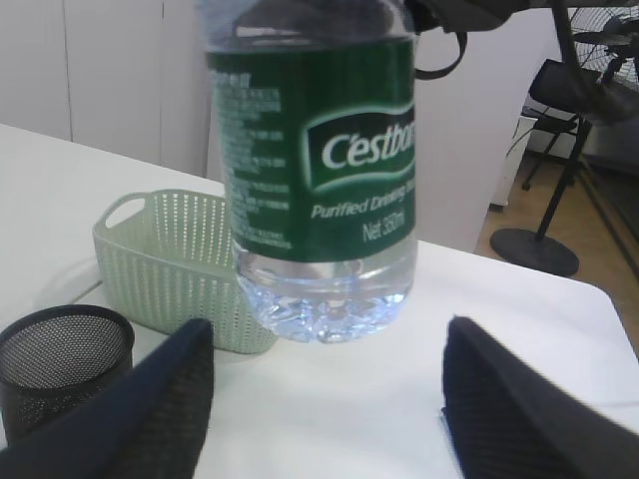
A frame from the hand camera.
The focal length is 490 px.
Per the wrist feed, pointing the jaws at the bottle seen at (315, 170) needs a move up.
